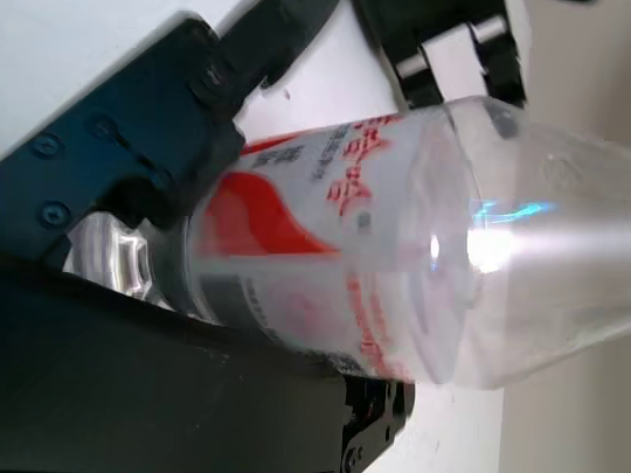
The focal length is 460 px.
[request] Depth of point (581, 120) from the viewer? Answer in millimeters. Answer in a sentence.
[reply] The scene depth at point (581, 120) is 674 millimetres.
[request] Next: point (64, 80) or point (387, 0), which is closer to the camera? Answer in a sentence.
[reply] Comparing how far point (64, 80) and point (387, 0) are from the camera, the nearer is point (64, 80).
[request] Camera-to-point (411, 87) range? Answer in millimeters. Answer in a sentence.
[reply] In this image, the depth of point (411, 87) is roughly 336 millimetres.
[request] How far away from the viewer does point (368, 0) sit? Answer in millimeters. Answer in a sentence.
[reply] The depth of point (368, 0) is 293 millimetres.
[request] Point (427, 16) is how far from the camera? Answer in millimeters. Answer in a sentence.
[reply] Looking through the camera, point (427, 16) is about 300 millimetres away.
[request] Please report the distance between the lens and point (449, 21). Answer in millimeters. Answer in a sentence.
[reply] Point (449, 21) lies at roughly 303 millimetres from the camera.
